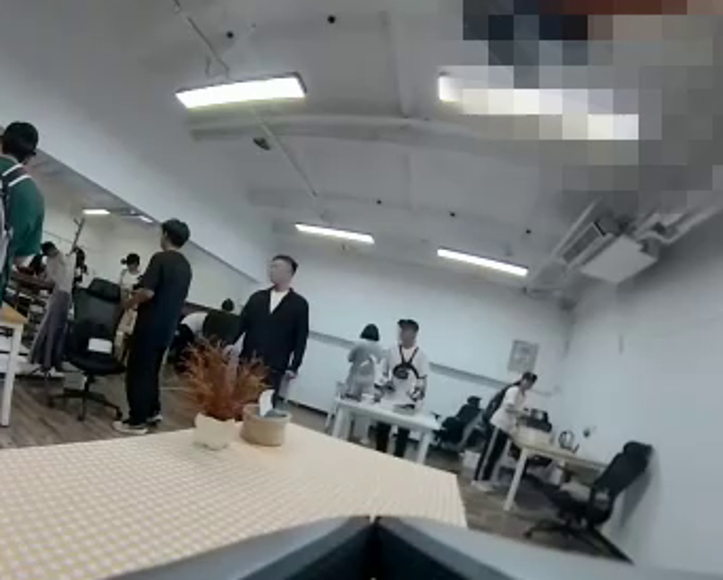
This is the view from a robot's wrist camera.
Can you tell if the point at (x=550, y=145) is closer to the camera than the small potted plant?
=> nope
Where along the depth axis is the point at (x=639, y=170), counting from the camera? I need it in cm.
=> 238 centimeters
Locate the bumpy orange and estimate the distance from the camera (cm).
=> not in frame
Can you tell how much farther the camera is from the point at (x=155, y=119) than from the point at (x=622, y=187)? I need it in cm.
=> 59 centimeters
